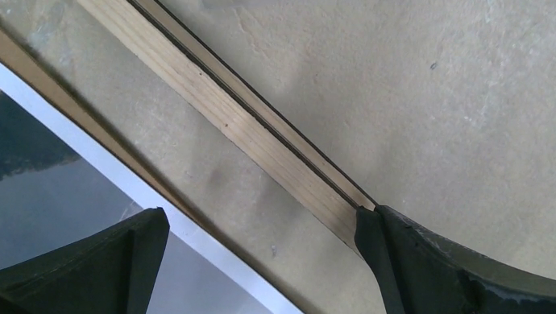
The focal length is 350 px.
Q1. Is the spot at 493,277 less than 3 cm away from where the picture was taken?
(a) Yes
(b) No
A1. b

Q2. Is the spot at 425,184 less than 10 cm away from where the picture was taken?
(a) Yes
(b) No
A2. b

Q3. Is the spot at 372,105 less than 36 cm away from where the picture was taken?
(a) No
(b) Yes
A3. b

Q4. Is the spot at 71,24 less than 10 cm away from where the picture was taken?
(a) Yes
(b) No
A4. b

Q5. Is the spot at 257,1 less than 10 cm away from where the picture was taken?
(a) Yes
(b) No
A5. b

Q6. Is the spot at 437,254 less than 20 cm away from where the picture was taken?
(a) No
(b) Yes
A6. b

